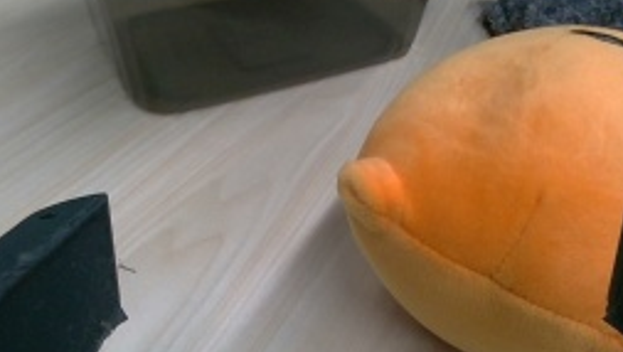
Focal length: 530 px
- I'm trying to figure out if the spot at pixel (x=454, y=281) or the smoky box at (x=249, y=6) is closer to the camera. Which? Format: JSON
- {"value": "spot at pixel (x=454, y=281)"}
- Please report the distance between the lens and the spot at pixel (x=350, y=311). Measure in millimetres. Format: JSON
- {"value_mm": 219}
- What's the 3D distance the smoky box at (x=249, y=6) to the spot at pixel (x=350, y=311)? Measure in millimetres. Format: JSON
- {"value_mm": 163}
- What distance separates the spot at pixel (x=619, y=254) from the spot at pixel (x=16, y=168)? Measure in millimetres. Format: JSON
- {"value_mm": 268}
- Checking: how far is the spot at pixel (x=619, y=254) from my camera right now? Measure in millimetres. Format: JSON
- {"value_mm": 94}
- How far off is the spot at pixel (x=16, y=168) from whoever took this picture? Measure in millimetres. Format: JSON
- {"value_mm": 268}
